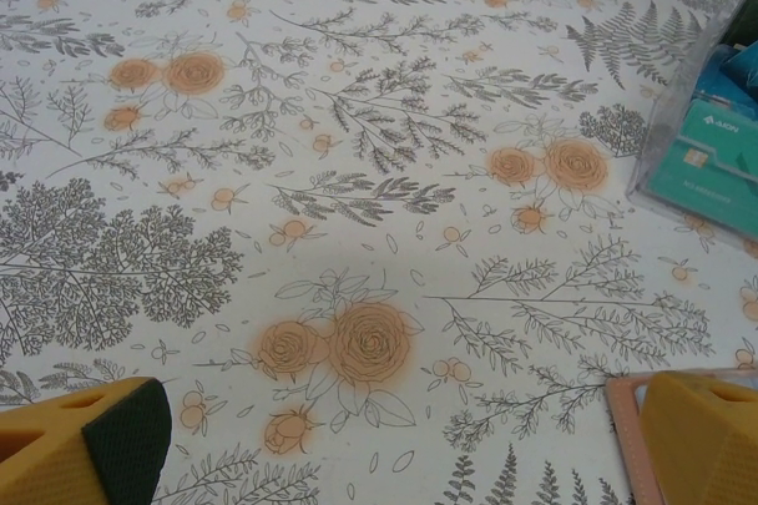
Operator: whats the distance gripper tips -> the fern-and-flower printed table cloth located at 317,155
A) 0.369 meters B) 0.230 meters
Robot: B)
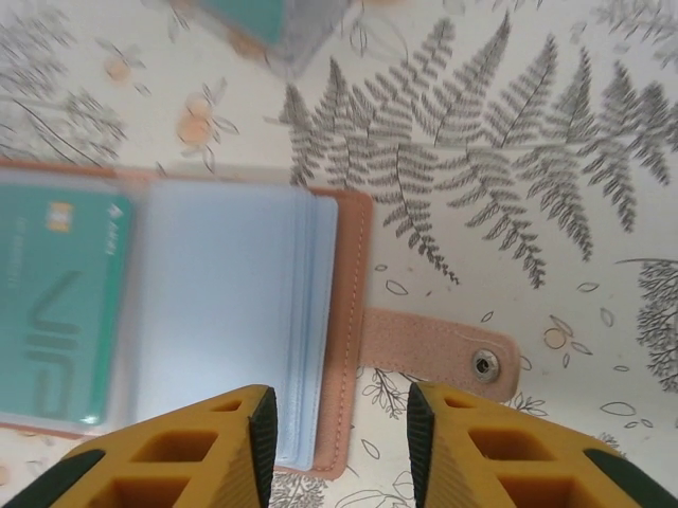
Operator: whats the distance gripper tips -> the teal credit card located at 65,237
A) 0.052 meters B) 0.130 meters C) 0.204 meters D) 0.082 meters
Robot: B)
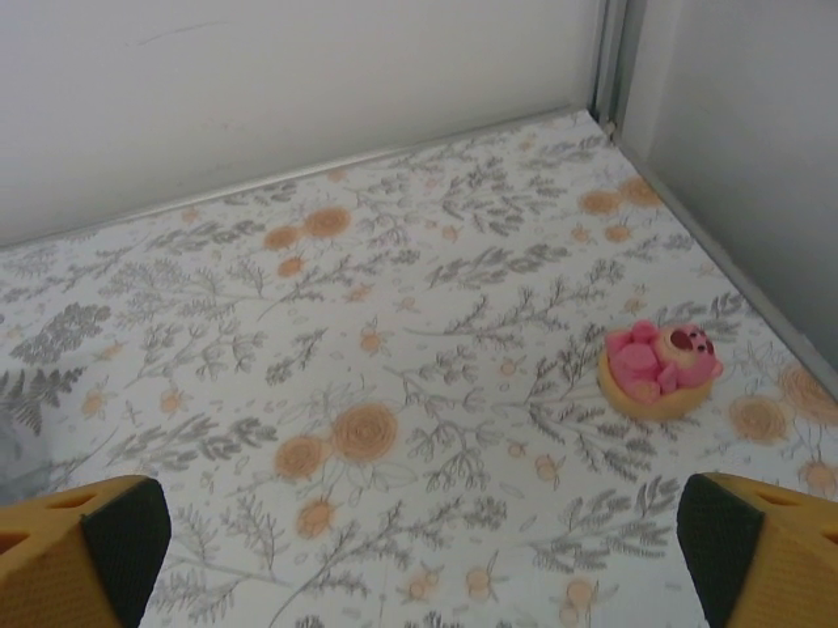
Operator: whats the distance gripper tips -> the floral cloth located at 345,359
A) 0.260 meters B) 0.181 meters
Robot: A)
